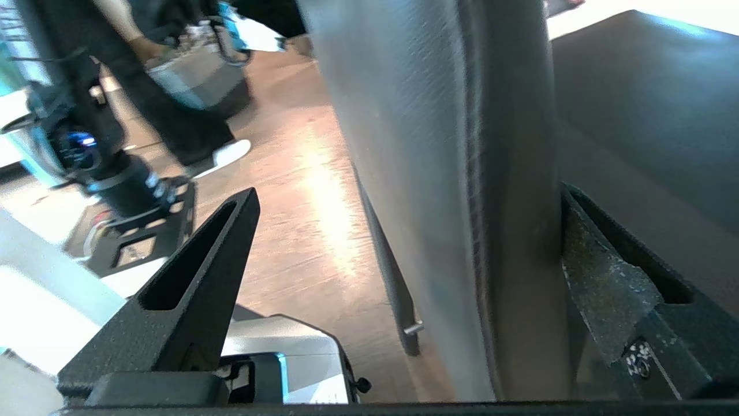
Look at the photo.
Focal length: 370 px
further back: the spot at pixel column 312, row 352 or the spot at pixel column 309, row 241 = the spot at pixel column 309, row 241
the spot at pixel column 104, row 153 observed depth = 54 cm
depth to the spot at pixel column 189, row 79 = 182 cm
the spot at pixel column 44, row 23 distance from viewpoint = 45 cm
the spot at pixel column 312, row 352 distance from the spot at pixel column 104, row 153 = 44 cm
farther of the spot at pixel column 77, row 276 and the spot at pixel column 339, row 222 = the spot at pixel column 339, row 222
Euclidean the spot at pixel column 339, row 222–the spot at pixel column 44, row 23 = 82 cm
